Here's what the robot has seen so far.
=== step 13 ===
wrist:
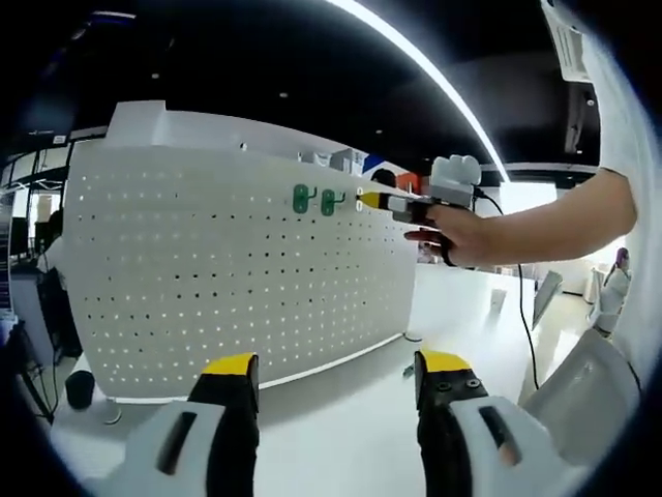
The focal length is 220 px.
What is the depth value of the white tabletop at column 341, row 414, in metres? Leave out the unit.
0.266
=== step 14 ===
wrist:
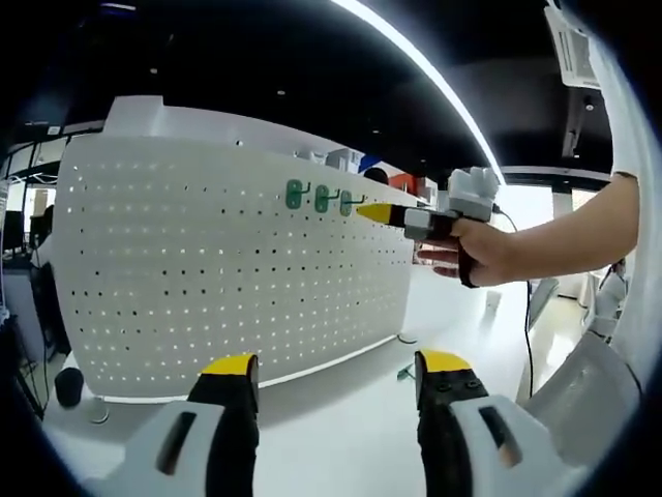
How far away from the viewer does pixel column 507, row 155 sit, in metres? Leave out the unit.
3.037
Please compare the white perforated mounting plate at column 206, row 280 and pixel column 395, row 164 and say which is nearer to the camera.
white perforated mounting plate at column 206, row 280
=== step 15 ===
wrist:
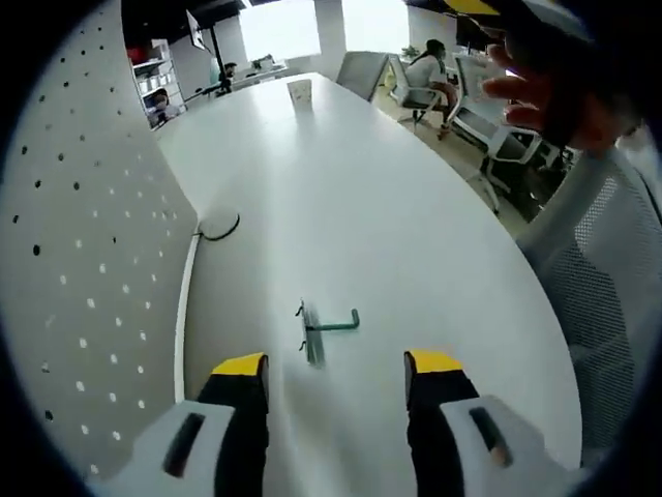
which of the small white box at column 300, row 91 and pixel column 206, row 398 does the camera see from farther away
small white box at column 300, row 91
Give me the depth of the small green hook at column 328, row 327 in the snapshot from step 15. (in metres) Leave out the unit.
0.149
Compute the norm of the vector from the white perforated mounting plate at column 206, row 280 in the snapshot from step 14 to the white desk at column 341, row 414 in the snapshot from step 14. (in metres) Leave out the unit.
0.272
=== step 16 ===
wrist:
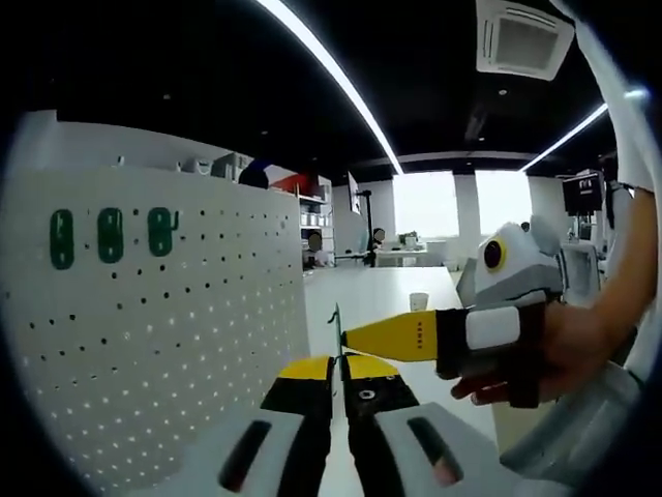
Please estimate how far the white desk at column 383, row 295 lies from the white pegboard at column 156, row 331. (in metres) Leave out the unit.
0.998
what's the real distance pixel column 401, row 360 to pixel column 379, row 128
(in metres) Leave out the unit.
3.388
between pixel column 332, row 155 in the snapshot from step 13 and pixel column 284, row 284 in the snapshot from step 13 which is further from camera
pixel column 332, row 155 in the snapshot from step 13
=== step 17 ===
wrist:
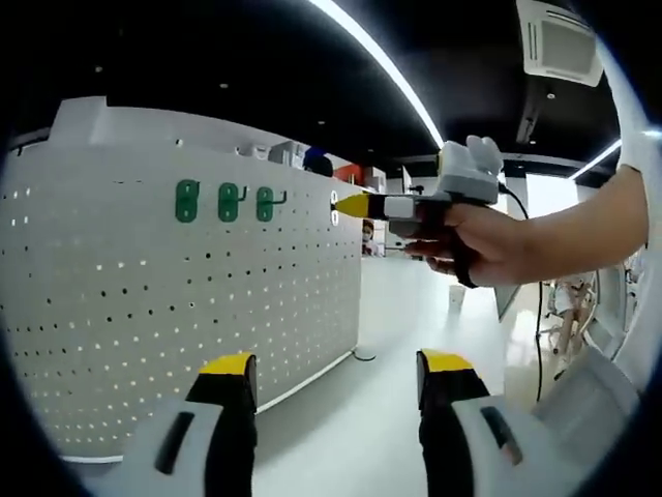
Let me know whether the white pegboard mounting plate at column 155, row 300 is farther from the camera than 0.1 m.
yes
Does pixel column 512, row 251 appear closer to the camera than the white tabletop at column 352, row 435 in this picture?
yes
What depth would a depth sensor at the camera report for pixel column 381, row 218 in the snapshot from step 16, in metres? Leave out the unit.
5.333
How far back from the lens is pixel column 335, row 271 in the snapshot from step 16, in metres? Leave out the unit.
1.863
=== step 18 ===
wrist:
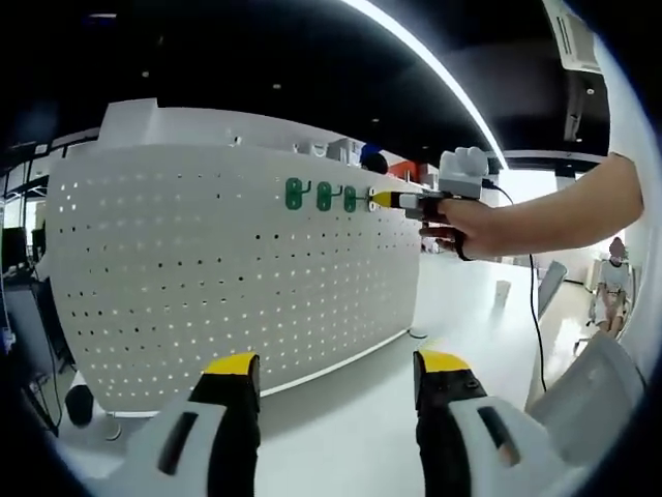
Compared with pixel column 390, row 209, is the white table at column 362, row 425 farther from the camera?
no
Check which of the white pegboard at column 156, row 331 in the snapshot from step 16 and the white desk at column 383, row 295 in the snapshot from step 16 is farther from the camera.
white desk
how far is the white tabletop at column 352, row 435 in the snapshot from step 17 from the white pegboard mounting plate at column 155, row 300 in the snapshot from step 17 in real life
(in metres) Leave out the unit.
0.305
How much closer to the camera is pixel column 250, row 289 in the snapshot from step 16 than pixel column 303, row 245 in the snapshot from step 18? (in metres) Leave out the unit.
0.047
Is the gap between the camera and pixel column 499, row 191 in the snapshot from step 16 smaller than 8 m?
yes
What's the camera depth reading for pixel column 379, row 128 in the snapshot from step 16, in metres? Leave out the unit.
2.832
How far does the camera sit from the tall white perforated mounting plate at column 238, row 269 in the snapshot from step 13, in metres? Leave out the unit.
0.279
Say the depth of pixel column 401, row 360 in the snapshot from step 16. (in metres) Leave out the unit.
0.095
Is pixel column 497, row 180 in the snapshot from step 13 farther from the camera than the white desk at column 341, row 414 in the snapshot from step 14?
yes
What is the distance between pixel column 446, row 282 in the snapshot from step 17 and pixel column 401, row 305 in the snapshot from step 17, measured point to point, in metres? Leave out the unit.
0.507
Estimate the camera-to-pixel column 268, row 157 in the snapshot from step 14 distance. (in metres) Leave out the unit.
0.277
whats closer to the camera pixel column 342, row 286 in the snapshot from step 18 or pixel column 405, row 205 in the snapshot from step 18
pixel column 405, row 205 in the snapshot from step 18
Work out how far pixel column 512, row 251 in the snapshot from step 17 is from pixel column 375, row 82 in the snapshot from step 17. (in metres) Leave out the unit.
2.905
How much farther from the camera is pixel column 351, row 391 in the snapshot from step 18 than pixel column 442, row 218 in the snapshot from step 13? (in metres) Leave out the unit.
0.053
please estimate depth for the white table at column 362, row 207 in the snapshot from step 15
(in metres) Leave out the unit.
0.231
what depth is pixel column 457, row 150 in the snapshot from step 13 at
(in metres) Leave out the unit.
3.436
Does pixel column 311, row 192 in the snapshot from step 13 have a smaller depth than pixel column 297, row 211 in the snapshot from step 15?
no
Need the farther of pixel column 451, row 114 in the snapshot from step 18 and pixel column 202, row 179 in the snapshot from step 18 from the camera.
pixel column 451, row 114 in the snapshot from step 18
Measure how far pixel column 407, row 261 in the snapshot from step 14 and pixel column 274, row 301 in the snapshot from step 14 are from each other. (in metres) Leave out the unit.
0.351
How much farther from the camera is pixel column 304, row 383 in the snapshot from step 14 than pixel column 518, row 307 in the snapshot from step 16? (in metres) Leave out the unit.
0.251
